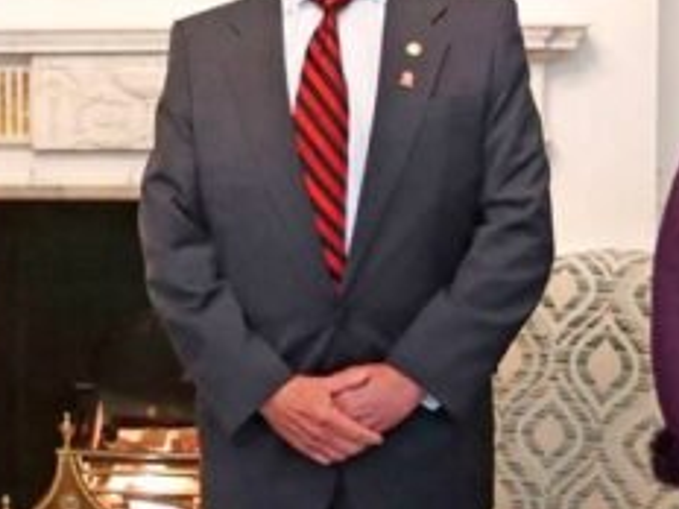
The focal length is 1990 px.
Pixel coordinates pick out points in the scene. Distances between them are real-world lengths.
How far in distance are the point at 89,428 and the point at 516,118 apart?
220cm

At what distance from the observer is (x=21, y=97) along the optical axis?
14.3 feet

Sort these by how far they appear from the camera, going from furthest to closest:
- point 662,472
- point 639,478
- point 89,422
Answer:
1. point 89,422
2. point 639,478
3. point 662,472

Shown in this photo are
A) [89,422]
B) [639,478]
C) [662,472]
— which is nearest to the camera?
[662,472]

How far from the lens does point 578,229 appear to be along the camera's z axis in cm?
435

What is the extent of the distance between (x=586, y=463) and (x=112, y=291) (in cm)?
173

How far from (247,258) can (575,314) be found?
772mm

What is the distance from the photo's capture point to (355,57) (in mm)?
2548

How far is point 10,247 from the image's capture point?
4513mm

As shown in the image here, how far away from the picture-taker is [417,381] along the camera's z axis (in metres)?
2.41

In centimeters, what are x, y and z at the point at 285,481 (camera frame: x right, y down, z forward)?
(-7, 28, 246)

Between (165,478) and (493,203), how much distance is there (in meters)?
2.05

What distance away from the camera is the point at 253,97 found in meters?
2.51

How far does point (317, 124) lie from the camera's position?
2.50 m

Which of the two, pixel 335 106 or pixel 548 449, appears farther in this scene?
pixel 548 449

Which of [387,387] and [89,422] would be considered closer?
[387,387]

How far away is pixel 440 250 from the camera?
2492 mm

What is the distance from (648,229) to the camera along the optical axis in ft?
14.2

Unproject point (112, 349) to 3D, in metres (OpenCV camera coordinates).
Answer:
(-0.52, 0.22, 4.54)

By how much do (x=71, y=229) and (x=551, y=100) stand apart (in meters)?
1.10

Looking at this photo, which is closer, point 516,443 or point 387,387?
point 387,387

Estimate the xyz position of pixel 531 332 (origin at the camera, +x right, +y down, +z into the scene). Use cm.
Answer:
(29, 12, 310)

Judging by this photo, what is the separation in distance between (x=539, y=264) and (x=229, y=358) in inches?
15.6
